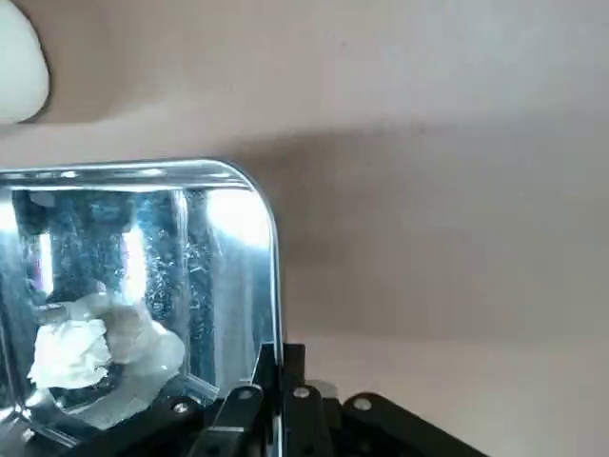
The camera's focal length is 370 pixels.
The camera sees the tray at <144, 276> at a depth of 19 cm.
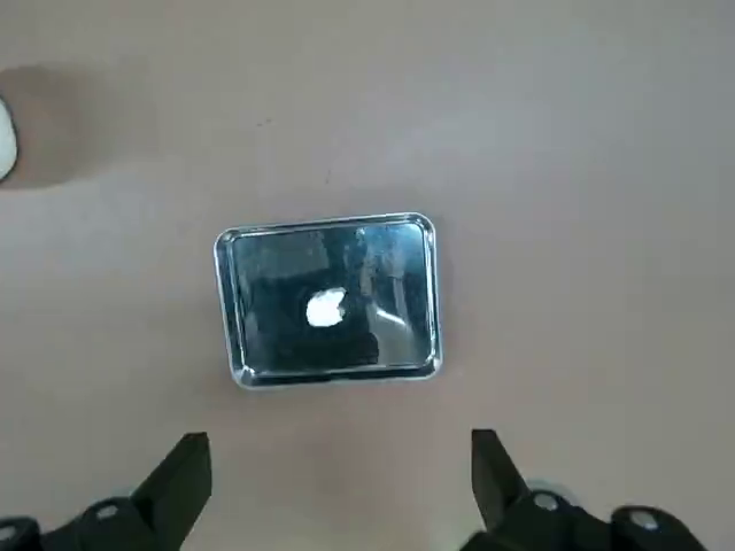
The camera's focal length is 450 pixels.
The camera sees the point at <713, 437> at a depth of 56 cm.
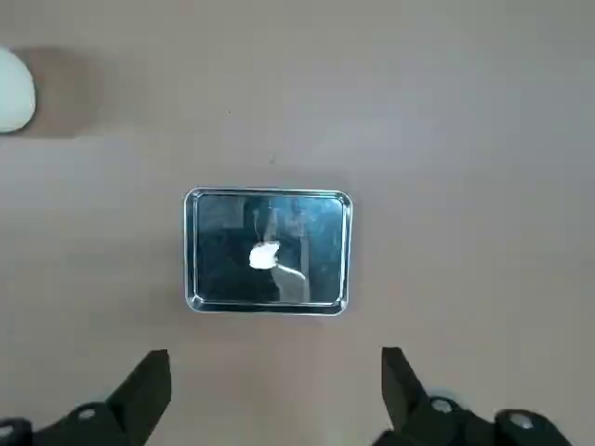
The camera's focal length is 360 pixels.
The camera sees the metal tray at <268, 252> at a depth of 59 cm.
